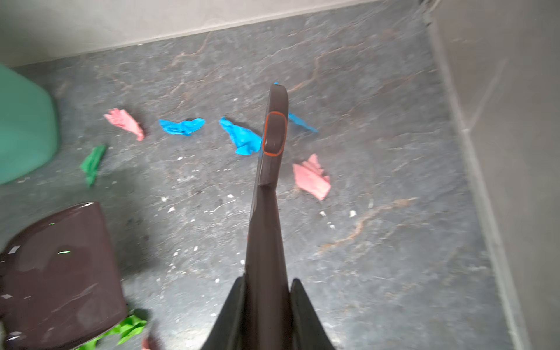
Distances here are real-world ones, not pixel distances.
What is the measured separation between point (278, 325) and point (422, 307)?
33.1 centimetres

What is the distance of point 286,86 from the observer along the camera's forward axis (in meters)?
0.375

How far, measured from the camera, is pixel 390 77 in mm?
353

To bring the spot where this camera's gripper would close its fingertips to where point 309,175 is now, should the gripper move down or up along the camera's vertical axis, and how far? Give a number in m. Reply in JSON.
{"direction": "up", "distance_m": 0.051}

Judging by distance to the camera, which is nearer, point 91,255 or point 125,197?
point 91,255

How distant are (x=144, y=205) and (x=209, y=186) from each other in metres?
0.127

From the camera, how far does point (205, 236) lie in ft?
1.111

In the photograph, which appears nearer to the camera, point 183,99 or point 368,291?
point 368,291

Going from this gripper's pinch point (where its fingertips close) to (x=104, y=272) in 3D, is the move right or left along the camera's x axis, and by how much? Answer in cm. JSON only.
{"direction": "left", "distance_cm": 23.0}

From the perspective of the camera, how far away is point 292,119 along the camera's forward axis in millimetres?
350

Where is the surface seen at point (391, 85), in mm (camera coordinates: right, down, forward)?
(223, -151, 350)

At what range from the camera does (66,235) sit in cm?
28.1

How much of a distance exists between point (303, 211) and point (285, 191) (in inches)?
1.70

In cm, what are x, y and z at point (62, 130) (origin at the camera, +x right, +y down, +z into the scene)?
(-43.8, -9.1, 41.9)

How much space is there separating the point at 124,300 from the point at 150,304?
6.4cm

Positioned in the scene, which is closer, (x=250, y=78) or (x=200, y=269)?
(x=200, y=269)

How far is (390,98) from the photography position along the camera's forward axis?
346mm

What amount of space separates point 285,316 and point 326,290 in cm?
27.0

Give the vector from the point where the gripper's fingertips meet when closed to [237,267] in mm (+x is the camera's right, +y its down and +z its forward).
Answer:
(-48, 91, 228)

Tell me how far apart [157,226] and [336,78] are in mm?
416

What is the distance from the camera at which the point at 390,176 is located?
0.320 meters

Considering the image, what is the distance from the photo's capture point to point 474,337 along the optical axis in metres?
0.266

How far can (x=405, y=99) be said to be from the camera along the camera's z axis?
1.121 ft

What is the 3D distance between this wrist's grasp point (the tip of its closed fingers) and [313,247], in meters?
0.239

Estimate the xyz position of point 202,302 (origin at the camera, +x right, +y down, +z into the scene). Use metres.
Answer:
(-0.105, 0.193, 0.318)
